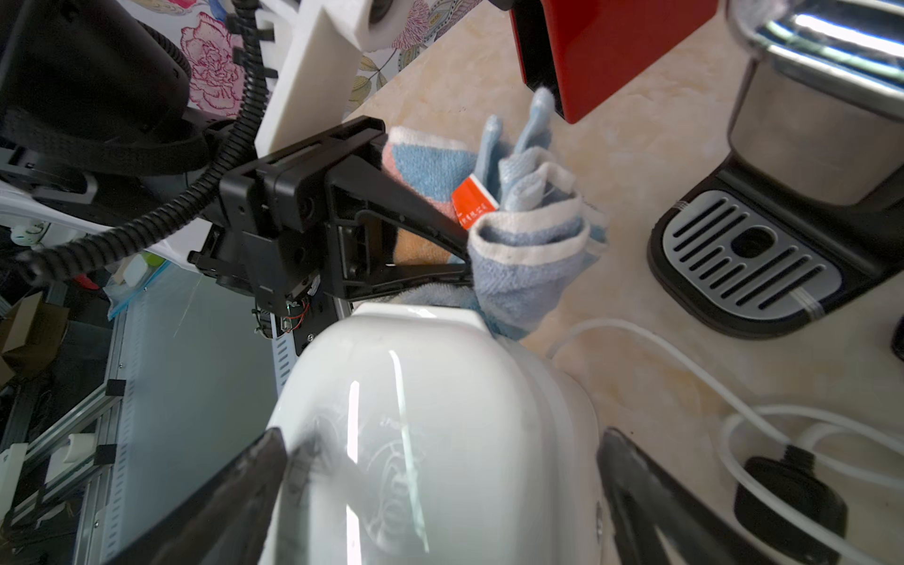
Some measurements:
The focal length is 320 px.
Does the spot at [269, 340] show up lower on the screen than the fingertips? no
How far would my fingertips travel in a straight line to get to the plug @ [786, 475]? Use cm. 23.1cm
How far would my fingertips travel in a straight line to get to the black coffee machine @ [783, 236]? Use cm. 29.9cm
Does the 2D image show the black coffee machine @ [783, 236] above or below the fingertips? above
